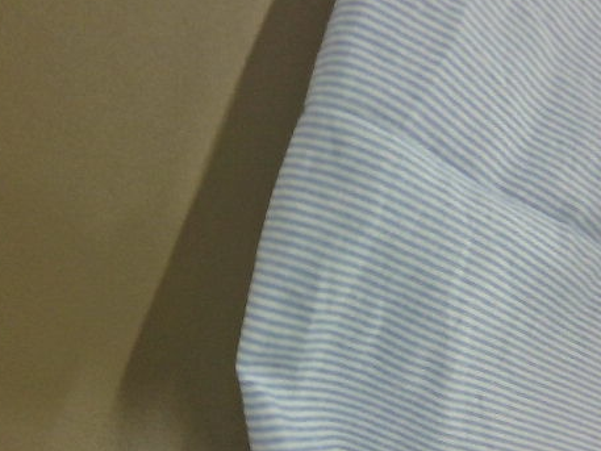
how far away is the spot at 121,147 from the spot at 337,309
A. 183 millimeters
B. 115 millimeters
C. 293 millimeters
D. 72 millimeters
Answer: D
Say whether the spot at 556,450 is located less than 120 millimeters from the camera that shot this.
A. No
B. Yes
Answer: A
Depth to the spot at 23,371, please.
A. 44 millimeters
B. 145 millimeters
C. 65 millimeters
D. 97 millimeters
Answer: B
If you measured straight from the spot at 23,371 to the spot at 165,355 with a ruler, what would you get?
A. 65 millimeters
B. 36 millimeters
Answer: B
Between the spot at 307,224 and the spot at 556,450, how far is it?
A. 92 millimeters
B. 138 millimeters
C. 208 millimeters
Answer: B
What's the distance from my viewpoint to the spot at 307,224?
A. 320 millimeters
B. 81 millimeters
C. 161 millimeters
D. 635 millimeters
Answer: C
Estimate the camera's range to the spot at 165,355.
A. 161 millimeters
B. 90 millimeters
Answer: A
